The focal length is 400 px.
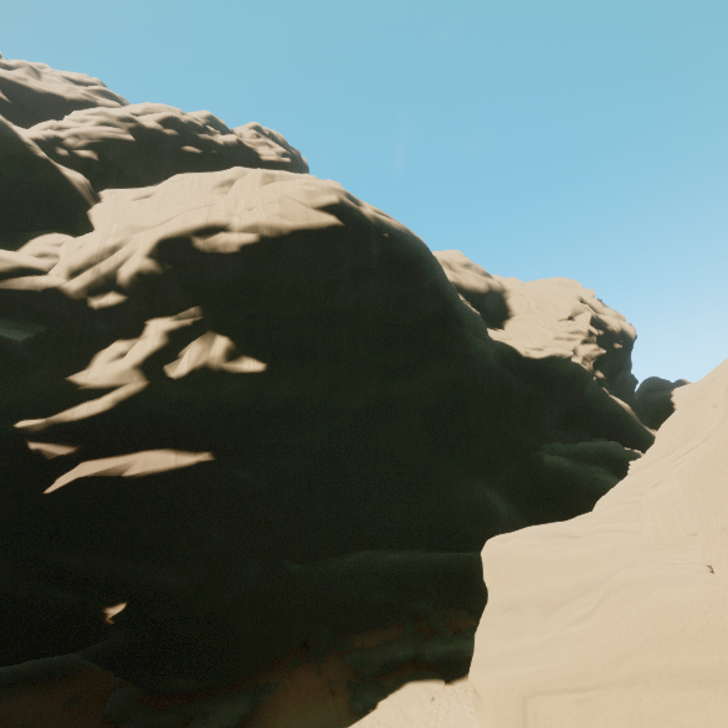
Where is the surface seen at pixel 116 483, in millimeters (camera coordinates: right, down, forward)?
(-12819, 6160, 20940)

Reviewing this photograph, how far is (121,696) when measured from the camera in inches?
876

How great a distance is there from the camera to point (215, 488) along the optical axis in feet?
80.4

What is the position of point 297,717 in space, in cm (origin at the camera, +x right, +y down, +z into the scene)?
(-326, 1736, 2015)

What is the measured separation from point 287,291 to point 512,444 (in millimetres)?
25547

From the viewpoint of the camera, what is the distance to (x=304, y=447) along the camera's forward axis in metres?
26.7

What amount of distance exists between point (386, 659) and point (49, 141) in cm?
5257

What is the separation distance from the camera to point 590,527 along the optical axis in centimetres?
1039

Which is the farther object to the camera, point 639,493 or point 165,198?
point 165,198

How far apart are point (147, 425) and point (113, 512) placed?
5.00 meters

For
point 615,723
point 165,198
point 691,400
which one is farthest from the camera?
point 165,198

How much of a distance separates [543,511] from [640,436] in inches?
1022

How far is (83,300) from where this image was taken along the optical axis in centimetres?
2611

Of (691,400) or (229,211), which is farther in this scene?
(229,211)

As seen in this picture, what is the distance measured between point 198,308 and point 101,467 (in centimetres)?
1076

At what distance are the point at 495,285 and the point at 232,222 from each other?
56.9 meters

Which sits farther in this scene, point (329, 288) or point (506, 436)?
point (506, 436)

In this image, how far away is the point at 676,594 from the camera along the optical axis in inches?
198

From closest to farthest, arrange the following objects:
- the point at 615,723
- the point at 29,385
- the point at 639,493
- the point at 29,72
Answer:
the point at 615,723, the point at 639,493, the point at 29,385, the point at 29,72

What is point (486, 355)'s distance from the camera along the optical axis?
41.2m

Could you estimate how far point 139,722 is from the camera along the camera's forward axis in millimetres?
20180

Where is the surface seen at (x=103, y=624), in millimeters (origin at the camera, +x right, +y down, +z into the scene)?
(-10997, 10967, 17293)

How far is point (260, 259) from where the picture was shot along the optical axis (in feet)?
90.8
